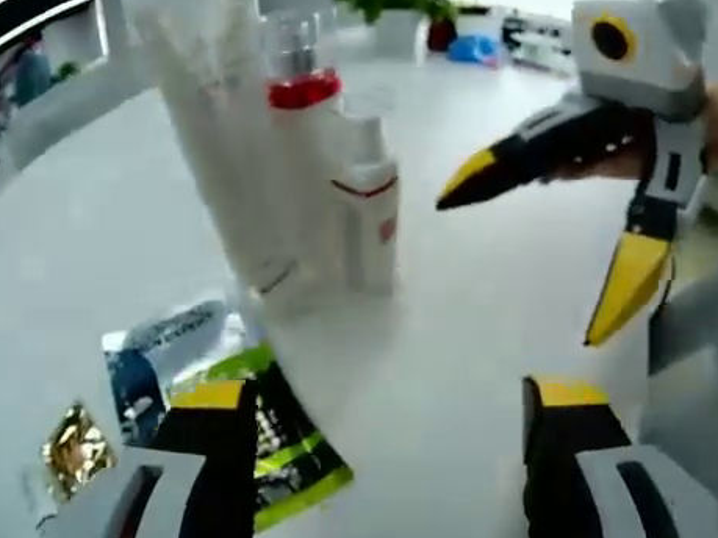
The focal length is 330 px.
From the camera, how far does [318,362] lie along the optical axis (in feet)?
0.611

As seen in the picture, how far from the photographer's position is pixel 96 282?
0.761 ft

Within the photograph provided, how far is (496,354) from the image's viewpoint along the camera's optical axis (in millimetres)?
181

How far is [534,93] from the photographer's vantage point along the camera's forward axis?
1.721 ft

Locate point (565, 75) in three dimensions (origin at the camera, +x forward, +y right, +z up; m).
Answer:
(0.662, 0.562, 0.517)

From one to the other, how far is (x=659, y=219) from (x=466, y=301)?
0.131 m

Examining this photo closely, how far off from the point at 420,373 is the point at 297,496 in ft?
0.311

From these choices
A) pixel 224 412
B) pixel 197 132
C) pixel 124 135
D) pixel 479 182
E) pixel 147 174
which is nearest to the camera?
pixel 224 412

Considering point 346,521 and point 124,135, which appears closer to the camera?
point 346,521

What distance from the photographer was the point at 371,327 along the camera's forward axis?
0.201m

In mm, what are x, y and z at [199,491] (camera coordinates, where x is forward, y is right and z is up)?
(56, -36, -51)

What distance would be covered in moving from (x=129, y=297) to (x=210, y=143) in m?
0.182

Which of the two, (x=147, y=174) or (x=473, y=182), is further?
(x=147, y=174)

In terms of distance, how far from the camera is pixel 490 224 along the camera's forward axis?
0.259 metres

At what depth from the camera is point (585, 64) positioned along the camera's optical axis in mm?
129

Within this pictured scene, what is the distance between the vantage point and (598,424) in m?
0.066

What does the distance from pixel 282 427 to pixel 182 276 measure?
14.7 cm

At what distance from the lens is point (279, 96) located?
13.9 centimetres

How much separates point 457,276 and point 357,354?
0.293ft

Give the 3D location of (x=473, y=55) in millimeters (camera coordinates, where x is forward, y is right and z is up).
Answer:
(653, 275, 516)

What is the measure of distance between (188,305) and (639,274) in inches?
10.16

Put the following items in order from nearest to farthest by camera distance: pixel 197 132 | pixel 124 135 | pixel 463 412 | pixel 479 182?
pixel 197 132, pixel 463 412, pixel 479 182, pixel 124 135

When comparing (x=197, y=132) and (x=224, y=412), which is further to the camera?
(x=197, y=132)
